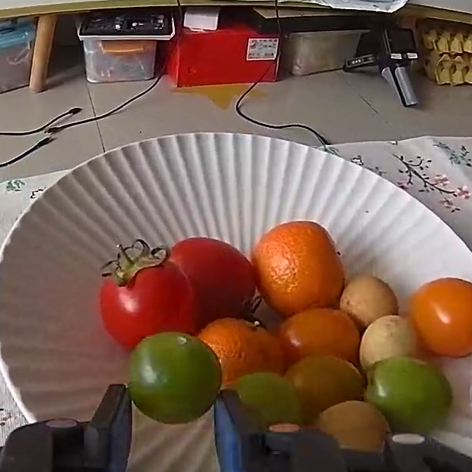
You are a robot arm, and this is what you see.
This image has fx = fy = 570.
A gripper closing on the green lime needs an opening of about 1.0 in.
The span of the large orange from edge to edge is 1.4 in.
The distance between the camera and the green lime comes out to 5.8 in.
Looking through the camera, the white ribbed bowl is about 8.8 in away.
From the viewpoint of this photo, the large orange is 8.7 in away.
